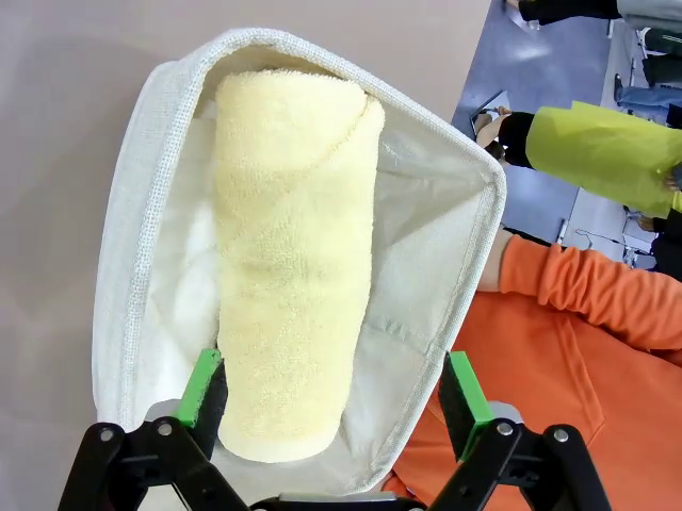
From this vantage point, how far off is the yellow towel located at <289, 276>? [millimeters] Return JSON.
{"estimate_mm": 173}
If I'm looking through this camera, how far away is pixel <92, 88>? [millimeters] Return JSON.
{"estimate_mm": 197}
How far apart, point to point, are the yellow towel located at <289, 276> and pixel <371, 204>? [millimeters] Return JSON.
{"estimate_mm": 52}
From where the camera sits, does pixel <575, 284> lie nearer than pixel <204, 402>? Return JSON.
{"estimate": false}
Estimate the distance from the camera to pixel <431, 20>. [millimeters] Return JSON.
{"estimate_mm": 331}
Measure pixel <204, 402> to pixel <92, 88>, straight line. [millimeters] Return JSON.
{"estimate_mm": 215}
Can you estimate how far pixel <330, 298> is from pixel <431, 20>? [millimeters] Return JSON.
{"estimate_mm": 315}
